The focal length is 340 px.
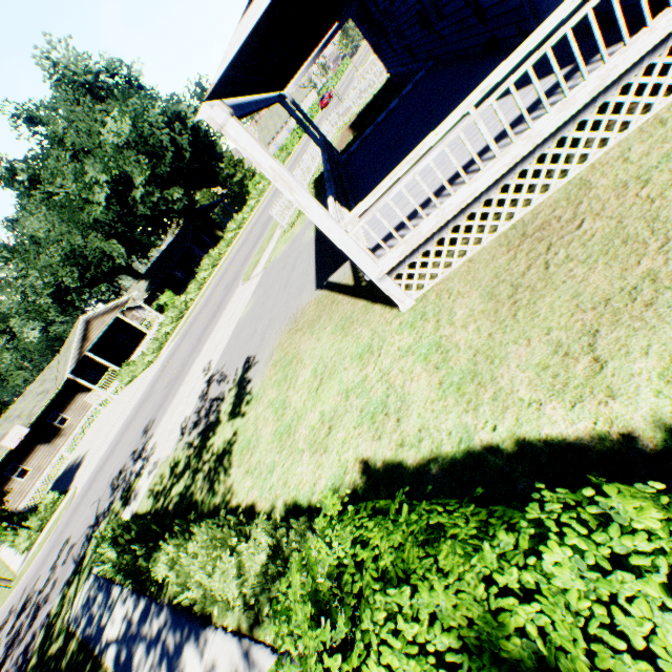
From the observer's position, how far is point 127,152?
32500 millimetres

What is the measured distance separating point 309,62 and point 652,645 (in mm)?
20441

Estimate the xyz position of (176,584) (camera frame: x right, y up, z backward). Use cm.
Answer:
(-274, -428, -579)

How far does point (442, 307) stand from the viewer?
18.5 feet

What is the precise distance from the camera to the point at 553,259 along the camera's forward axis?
455 centimetres

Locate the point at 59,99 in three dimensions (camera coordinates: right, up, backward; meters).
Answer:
(-25.44, 21.77, -30.89)

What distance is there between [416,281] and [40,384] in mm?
43201

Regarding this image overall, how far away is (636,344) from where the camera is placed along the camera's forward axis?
10.7 ft

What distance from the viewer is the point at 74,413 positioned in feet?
109

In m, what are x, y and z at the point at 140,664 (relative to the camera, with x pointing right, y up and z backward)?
(-3.39, -5.68, -5.82)

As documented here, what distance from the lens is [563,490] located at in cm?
164

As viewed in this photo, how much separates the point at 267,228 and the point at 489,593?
1056 inches

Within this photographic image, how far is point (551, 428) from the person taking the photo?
11.1 ft

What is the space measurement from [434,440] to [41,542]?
24.2 metres

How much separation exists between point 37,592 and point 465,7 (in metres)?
24.2

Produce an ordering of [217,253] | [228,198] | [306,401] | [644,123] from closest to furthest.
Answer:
1. [644,123]
2. [306,401]
3. [217,253]
4. [228,198]

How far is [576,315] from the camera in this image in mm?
3865

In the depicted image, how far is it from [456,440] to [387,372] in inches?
73.1

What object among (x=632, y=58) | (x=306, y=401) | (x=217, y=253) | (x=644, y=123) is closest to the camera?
(x=632, y=58)

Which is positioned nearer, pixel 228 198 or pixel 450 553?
pixel 450 553

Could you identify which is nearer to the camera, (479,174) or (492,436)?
(492,436)

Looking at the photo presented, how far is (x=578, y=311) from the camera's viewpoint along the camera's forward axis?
3885mm
